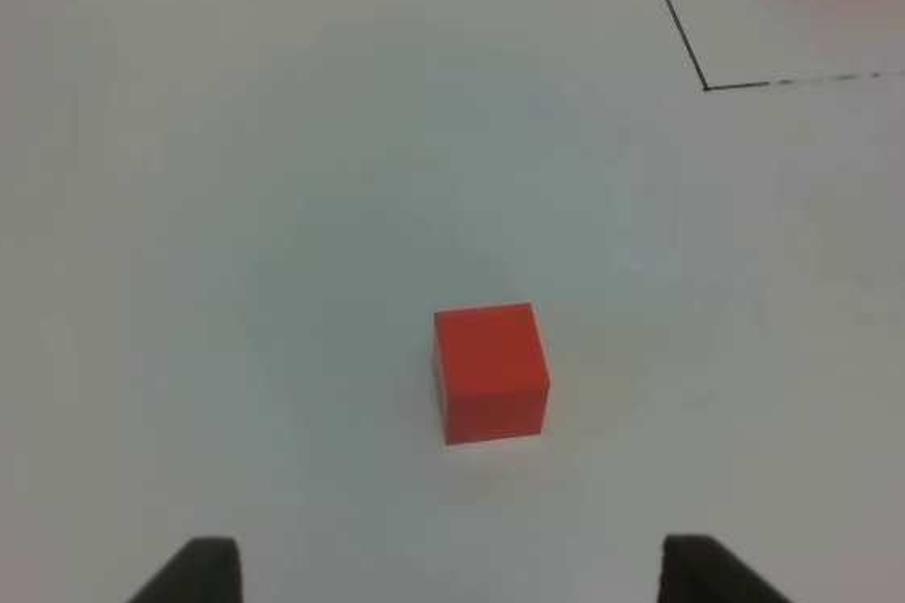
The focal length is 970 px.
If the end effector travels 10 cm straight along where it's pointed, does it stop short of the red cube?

yep

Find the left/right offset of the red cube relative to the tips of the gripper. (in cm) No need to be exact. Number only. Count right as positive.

2

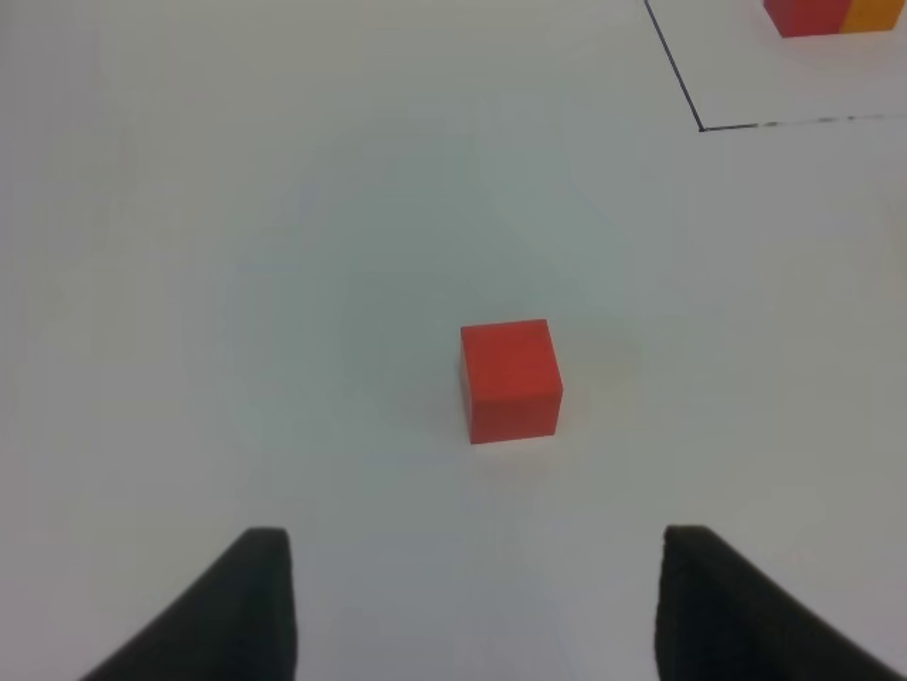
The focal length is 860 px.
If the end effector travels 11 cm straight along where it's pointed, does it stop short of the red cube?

yep

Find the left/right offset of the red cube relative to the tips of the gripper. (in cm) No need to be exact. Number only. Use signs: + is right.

2

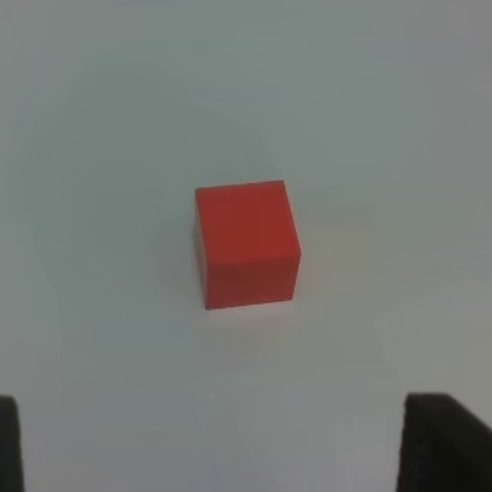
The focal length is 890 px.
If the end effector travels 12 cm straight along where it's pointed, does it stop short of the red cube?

yep

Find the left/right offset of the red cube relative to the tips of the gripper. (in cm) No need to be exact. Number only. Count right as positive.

2

